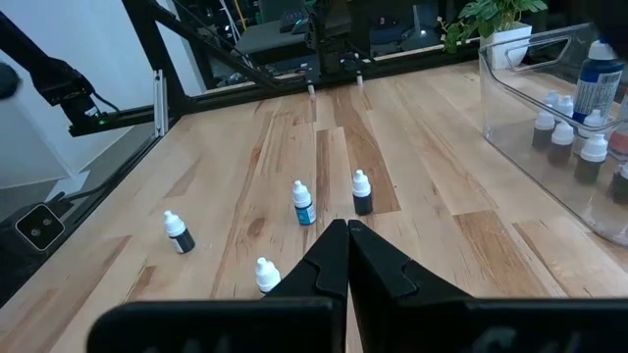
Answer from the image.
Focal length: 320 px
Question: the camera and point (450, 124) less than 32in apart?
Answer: Yes.

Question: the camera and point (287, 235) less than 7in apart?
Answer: No.

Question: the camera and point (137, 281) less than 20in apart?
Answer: Yes.

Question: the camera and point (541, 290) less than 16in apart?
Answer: Yes.

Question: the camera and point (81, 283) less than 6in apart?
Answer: No.

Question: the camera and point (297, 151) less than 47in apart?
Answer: Yes.

